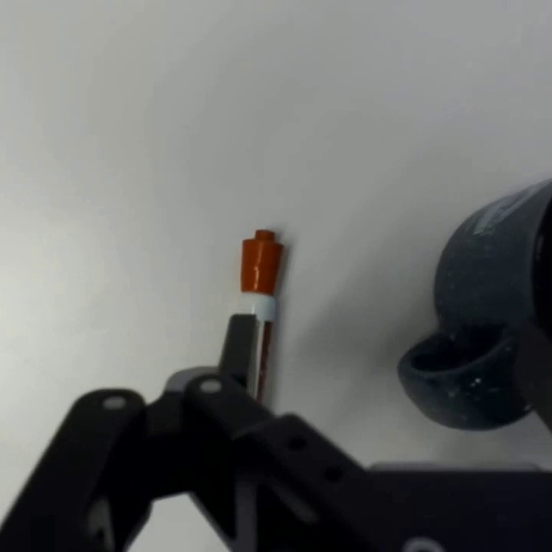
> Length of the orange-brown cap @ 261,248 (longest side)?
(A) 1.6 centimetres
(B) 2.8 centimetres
B
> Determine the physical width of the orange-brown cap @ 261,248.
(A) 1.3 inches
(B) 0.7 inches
B
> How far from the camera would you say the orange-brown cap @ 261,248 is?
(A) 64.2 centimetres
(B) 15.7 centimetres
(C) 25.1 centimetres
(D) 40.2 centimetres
C
